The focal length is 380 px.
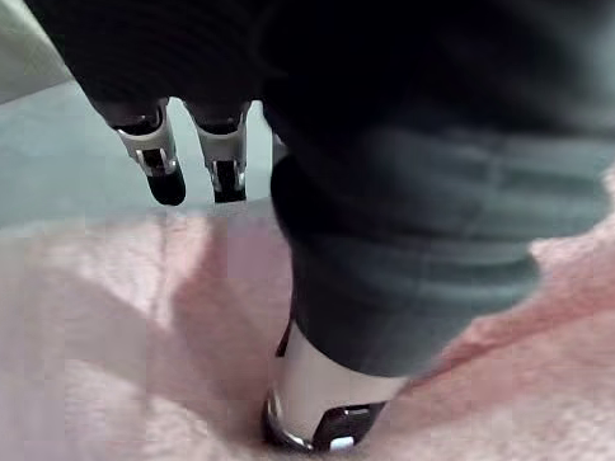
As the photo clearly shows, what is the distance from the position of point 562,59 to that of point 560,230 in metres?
0.027

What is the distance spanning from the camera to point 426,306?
6.1 cm

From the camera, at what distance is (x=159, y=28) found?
69 millimetres

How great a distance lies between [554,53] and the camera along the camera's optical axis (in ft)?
0.156

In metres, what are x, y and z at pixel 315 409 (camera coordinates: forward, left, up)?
(0.073, -0.002, -0.035)

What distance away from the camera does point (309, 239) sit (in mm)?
61

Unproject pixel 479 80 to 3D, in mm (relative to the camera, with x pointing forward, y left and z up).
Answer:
(50, -21, 18)

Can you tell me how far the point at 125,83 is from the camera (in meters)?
0.086

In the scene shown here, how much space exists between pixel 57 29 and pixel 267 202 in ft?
0.214

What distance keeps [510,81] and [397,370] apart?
0.165 ft

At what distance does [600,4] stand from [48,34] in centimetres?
8.4

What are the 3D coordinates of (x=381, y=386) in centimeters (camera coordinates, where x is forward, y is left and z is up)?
(7.4, -1.4, -3.1)

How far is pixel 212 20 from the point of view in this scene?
0.211ft

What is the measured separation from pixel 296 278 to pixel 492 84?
0.137 ft

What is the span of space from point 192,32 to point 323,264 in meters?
0.045

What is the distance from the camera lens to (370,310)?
0.207ft

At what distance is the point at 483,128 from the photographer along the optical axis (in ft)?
0.174

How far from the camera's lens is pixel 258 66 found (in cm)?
6.8
